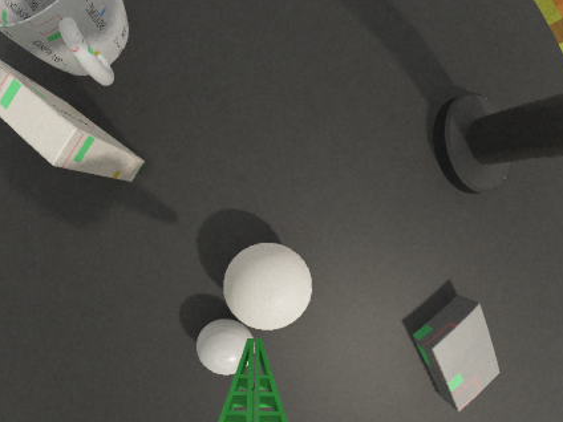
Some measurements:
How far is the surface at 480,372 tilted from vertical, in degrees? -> 90
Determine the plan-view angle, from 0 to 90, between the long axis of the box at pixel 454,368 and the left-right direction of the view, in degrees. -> 58
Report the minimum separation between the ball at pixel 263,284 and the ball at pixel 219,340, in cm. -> 0.7
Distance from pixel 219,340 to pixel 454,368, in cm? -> 20.1
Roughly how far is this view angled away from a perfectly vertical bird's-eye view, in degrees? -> 10
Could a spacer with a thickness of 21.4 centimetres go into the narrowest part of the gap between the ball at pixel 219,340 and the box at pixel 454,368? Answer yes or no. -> No.
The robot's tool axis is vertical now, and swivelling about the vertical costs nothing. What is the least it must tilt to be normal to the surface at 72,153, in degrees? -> 90
